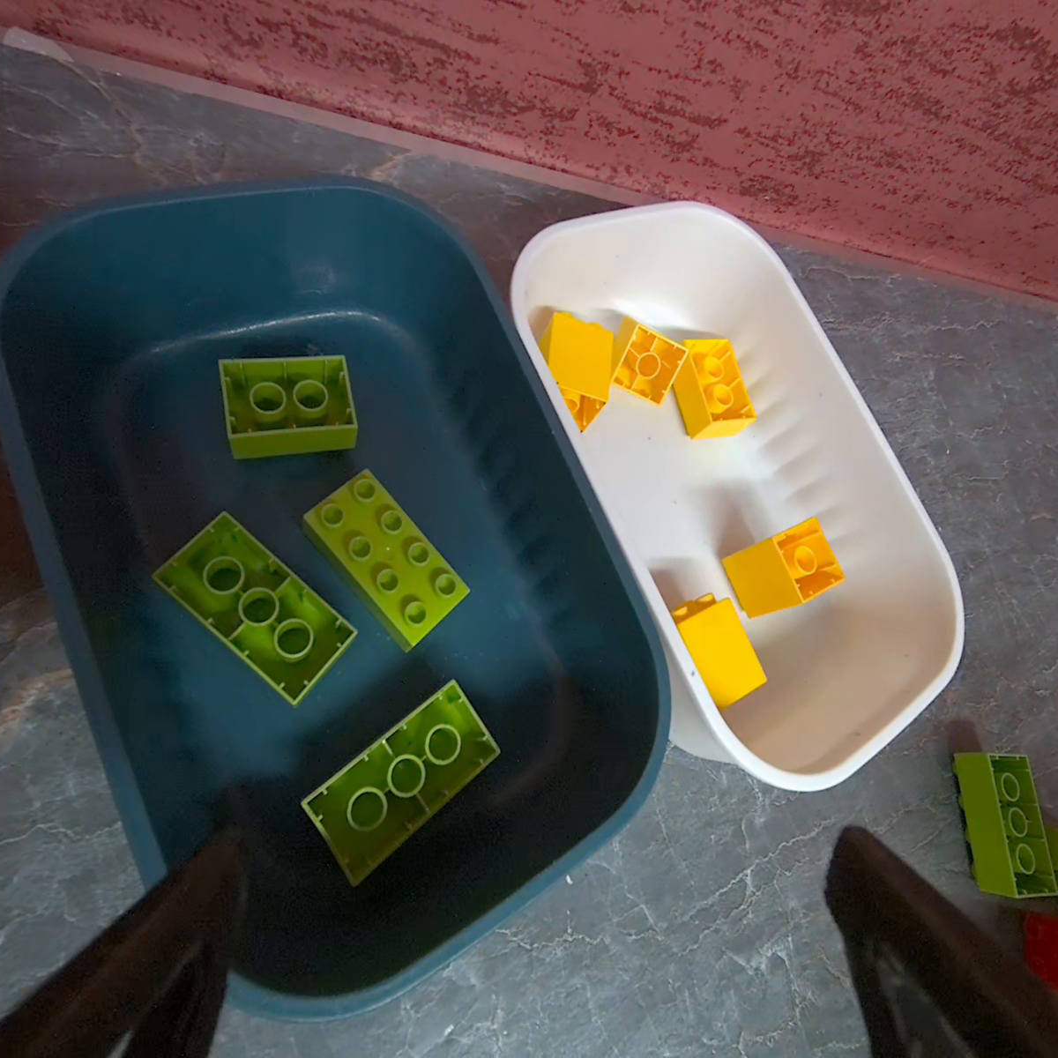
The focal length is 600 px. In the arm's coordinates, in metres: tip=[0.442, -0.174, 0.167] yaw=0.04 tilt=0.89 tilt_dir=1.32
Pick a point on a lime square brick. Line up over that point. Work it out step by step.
Lime square brick: at (363, 534)
Spot straight below the gripper: (404, 821)
Error right in the image ≈ -0.023 m
Error up in the image ≈ 0.096 m
Image right, in the arm's axes = (cos(yaw), sin(yaw)) = (cos(0.04), sin(0.04)) = (0.999, 0.040)
Image up, in the arm's axes = (-sin(yaw), cos(yaw)) = (-0.040, 0.999)
Move = error right · image right + error up · image up = -0.023 · (0.999, 0.040) + 0.096 · (-0.040, 0.999) = (-0.027, 0.095) m
Target = tip + move = (0.442, -0.174) + (-0.027, 0.095) = (0.415, -0.079) m
Length of the move = √((-0.027)² + 0.095²) = 0.099 m
Already lined up (within 0.02 m)? 0.099 ≥ 0.02, so no
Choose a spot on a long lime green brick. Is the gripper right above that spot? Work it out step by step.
Long lime green brick: at (393, 787)
Spot straight below the gripper: (404, 821)
Error right in the image ≈ -0.006 m
Error up in the image ≈ 0.010 m
Image right, in the arm's axes = (cos(yaw), sin(yaw)) = (cos(0.04), sin(0.04)) = (0.999, 0.040)
Image up, in the arm's axes = (-sin(yaw), cos(yaw)) = (-0.040, 0.999)
Move = error right · image right + error up · image up = -0.006 · (0.999, 0.040) + 0.010 · (-0.040, 0.999) = (-0.006, 0.010) m
Target = tip + move = (0.442, -0.174) + (-0.006, 0.010) = (0.436, -0.164) m
Length of the move = √((-0.006)² + 0.010²) = 0.012 m
Lined up (within 0.02 m)? 0.012 < 0.02, so yes
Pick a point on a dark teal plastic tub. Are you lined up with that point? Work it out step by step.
Dark teal plastic tub: at (158, 284)
Spot straight below the gripper: (404, 821)
Error right in the image ≈ -0.107 m
Error up in the image ≈ 0.173 m
Image right, in the arm's axes = (cos(yaw), sin(yaw)) = (cos(0.04), sin(0.04)) = (0.999, 0.040)
Image up, in the arm's axes = (-sin(yaw), cos(yaw)) = (-0.040, 0.999)
Move = error right · image right + error up · image up = -0.107 · (0.999, 0.040) + 0.173 · (-0.040, 0.999) = (-0.114, 0.169) m
Target = tip + move = (0.442, -0.174) + (-0.114, 0.169) = (0.328, -0.005) m
Length of the move = √((-0.114)² + 0.169²) = 0.204 m
Lined up (within 0.02 m)? 0.204 ≥ 0.02, so no
